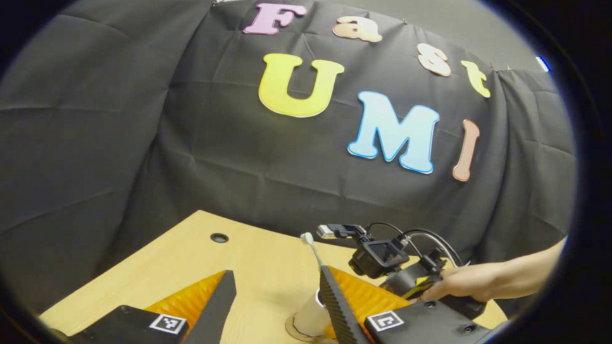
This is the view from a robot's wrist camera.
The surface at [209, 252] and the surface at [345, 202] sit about 0.614 meters from each other.
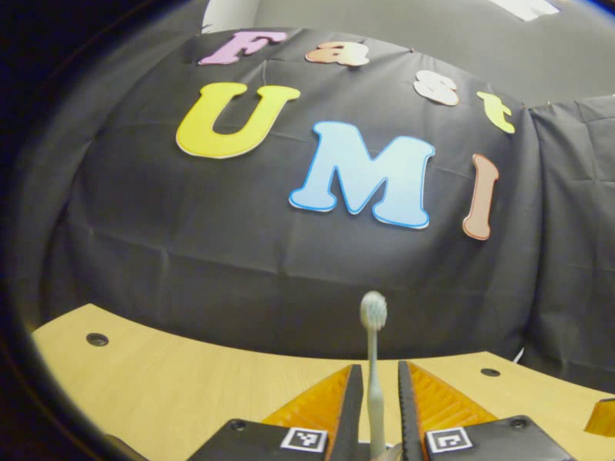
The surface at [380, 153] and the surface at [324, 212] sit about 0.306 meters from each other.
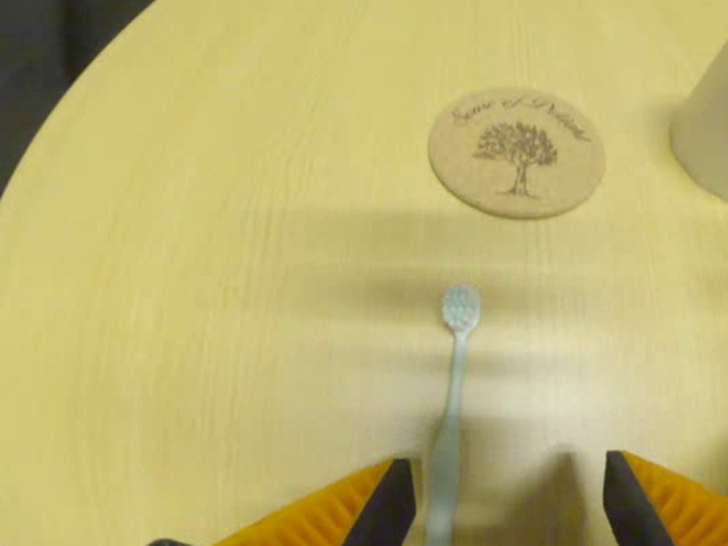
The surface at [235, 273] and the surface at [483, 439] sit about 0.144 meters from each other.
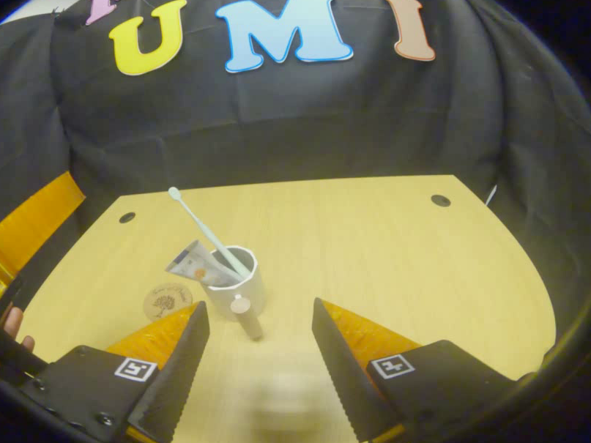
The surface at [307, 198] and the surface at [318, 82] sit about 0.351 meters from each other.
